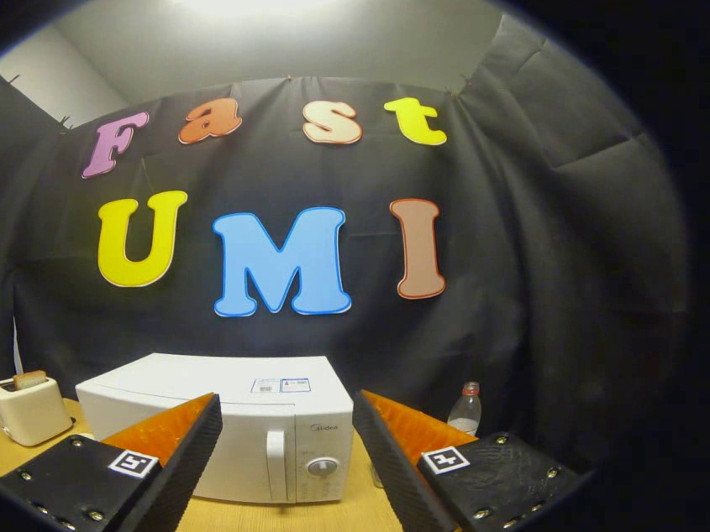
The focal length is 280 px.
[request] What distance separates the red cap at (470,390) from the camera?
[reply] 0.374 m.
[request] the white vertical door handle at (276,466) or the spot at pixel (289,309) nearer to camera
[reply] The white vertical door handle at (276,466).
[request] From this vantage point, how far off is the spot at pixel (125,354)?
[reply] 0.513 m.
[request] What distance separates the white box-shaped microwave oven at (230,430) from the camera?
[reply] 0.237 m.
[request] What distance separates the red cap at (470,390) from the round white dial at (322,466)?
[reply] 0.262 m.
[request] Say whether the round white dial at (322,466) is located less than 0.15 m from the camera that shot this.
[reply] No.
